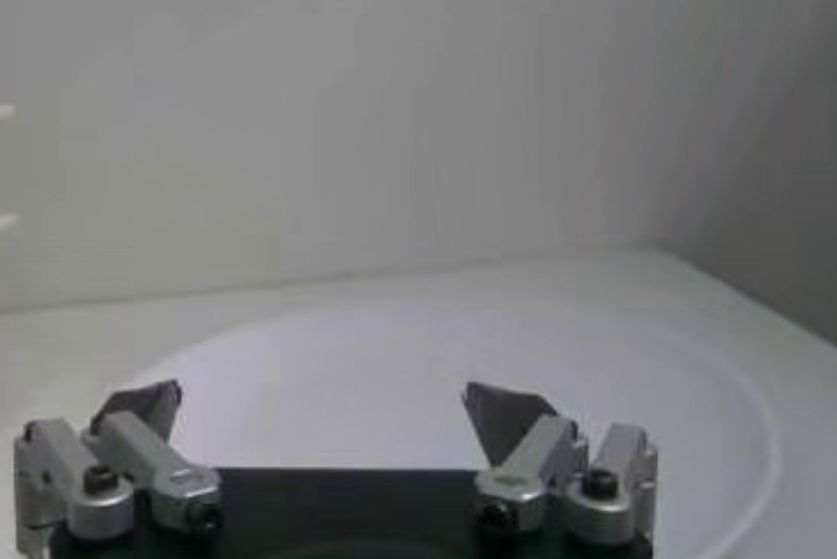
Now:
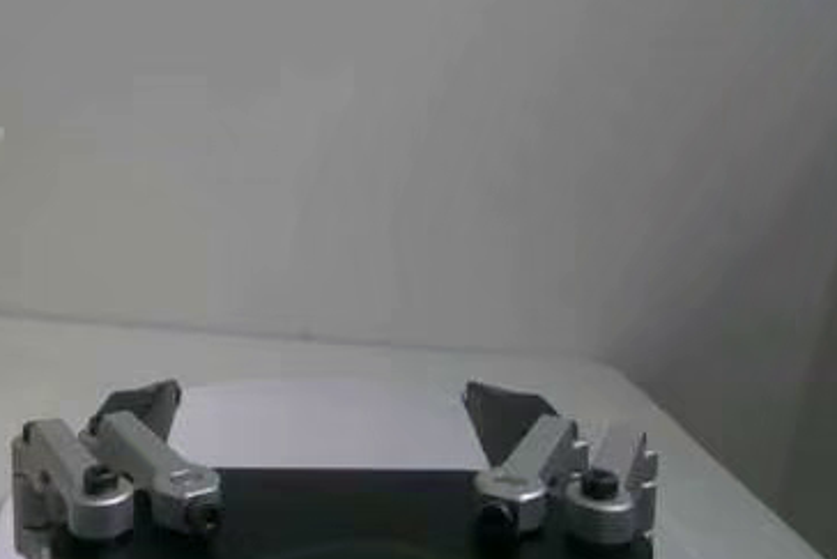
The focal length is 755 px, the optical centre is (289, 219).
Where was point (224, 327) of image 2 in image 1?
[268, 281]
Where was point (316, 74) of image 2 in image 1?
[310, 16]
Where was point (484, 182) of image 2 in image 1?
[495, 90]
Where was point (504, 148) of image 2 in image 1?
[510, 52]
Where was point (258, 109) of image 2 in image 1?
[261, 61]
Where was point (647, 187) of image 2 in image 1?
[661, 63]
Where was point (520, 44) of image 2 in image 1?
out of view
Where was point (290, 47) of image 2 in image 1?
out of view
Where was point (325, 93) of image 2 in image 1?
[322, 32]
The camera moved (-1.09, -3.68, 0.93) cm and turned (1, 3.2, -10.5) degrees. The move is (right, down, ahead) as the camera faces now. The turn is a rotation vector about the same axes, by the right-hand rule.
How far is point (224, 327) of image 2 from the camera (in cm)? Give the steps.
Match in image 1: (268, 281)
Lens distortion: small
With the camera's turn undone = (268, 281) rotated by (-1, -3.2, 10.5) degrees = (214, 286)
Disparity in y = 286 − 327 = -41 px
Pixels from centre = 286 − 219 = 67 px
Depth = (focal length × move down − pixels from centre × move ahead) ÷ disparity = (755 × (-3.68) − 67 × 0.93) ÷ (-41) = (-2778.4 − 62.31) ÷ (-41) = -2840.71 ÷ (-41) = 69.3 cm
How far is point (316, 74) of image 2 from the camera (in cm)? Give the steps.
Match in image 1: (310, 16)
Lens distortion: small
With the camera's turn undone = (310, 16) rotated by (-1, -3.2, 10.5) degrees = (303, 34)
Disparity in y = 34 − 74 = -40 px
Pixels from centre = 34 − 219 = -185 px
Depth = (focal length × move down − pixels from centre × move ahead) ÷ disparity = (755 × (-3.68) − (-185) × 0.93) ÷ (-40) = (-2778.4 − (-172.05)) ÷ (-40) = -2606.35 ÷ (-40) = 65.2 cm
